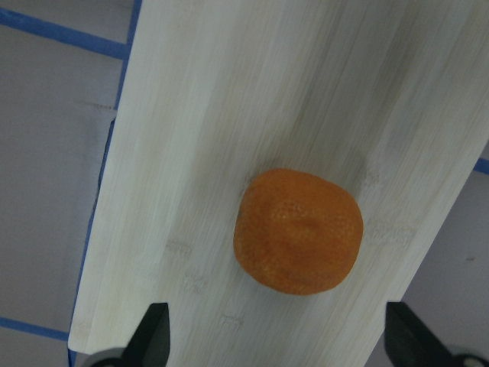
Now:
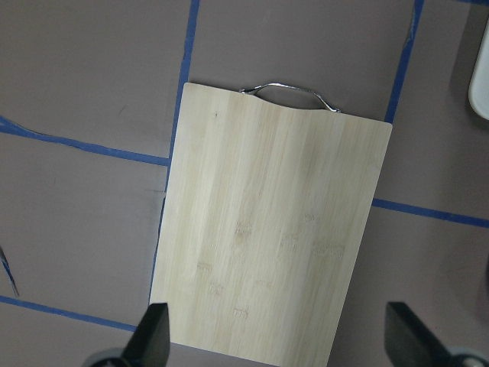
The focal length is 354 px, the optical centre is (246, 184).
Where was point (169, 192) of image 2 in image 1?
[123, 109]
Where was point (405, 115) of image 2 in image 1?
out of view
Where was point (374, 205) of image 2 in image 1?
[473, 169]
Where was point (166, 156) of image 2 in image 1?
[122, 39]
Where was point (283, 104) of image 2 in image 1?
out of view
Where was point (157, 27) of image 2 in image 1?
out of view
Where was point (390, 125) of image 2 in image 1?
out of view
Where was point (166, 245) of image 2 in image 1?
[112, 207]
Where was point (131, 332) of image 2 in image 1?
[46, 337]
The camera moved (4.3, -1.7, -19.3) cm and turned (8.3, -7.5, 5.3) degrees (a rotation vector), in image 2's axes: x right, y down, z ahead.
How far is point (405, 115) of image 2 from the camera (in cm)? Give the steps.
Same point in image 1: out of view, so can't triangulate
Depth: about 40.5 cm
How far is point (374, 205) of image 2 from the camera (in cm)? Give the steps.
Same point in image 1: (473, 169)
Lens distortion: small
With the camera's turn undone = (473, 169) rotated by (-8.3, 7.5, -5.3) degrees = (545, 196)
Disparity in x = 545 - 374 = 171 px
Pixels from centre = 545 - 246 = 299 px
Depth = (focal length * move right - pixels from centre * move ahead) / disparity = (354 * 4.3 - 299 * (-19.3)) / 171 = (1522.2 - (-5770.7)) / 171 = 7292.9 / 171 = 42.6 cm
